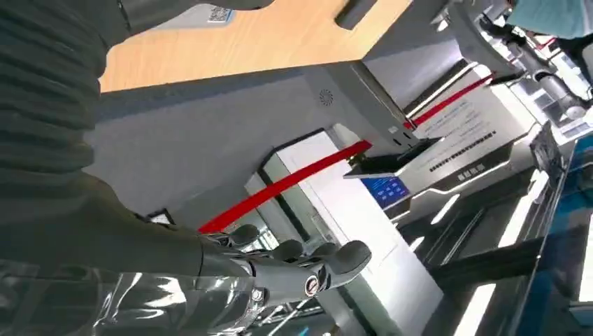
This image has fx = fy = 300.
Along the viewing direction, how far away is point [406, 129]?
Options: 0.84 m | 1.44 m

1.44 m

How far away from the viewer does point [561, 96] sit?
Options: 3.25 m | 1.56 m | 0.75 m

1.56 m

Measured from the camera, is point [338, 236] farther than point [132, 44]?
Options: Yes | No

Yes

